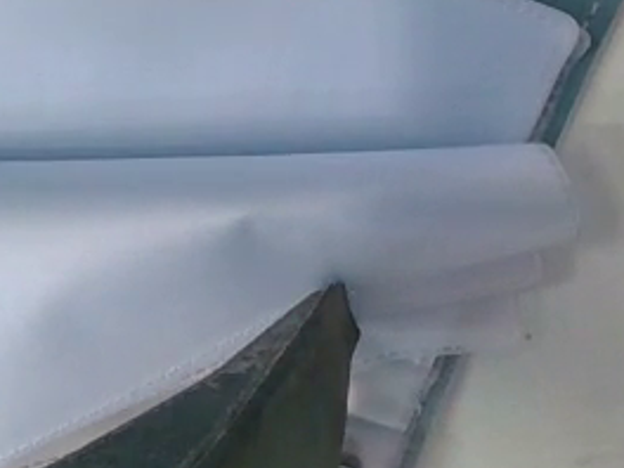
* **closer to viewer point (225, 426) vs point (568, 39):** point (225, 426)
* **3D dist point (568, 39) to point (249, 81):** 46 mm
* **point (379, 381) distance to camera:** 166 mm
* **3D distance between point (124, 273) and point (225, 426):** 52 mm
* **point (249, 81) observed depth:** 145 mm
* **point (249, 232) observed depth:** 141 mm
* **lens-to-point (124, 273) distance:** 144 mm
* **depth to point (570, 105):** 149 mm
